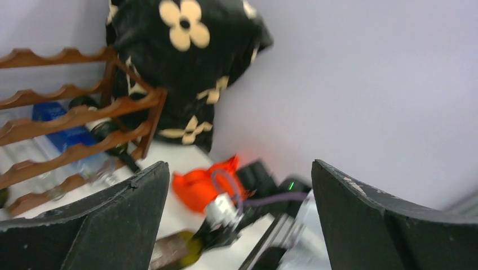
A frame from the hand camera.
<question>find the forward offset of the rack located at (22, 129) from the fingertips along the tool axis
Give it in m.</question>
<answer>Close to 0.184 m.</answer>
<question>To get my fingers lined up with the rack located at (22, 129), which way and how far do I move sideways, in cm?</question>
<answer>It's 36.2 cm to the left.</answer>
